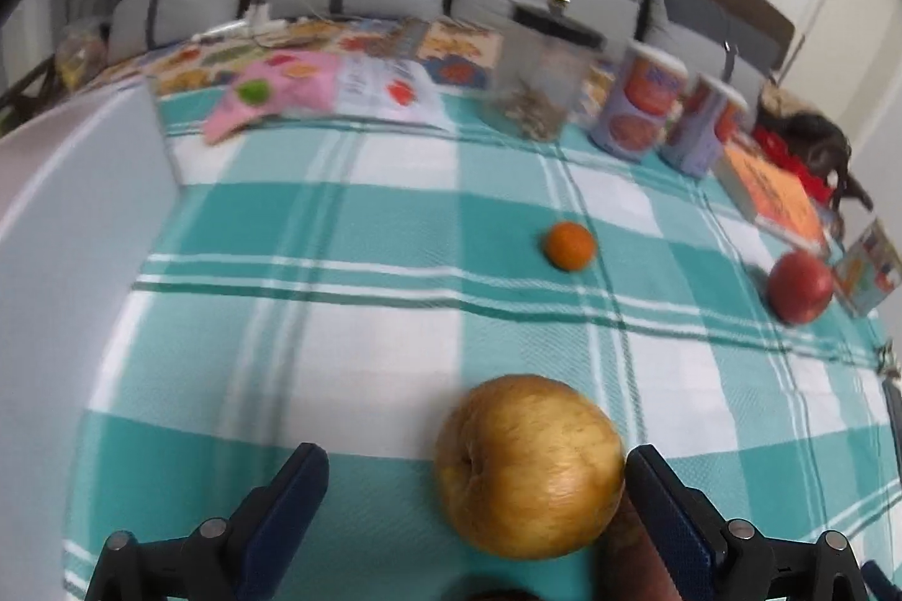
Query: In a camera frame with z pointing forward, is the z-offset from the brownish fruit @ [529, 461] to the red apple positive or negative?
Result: Positive.
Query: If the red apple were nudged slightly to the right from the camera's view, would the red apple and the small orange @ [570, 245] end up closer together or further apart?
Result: Further apart.
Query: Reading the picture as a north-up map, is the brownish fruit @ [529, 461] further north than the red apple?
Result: No.
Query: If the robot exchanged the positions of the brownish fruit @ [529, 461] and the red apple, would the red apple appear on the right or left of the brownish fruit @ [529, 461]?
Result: Left.
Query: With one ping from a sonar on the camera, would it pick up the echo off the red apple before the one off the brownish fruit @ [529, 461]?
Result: No.
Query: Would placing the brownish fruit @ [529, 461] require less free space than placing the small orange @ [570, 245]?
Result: No.
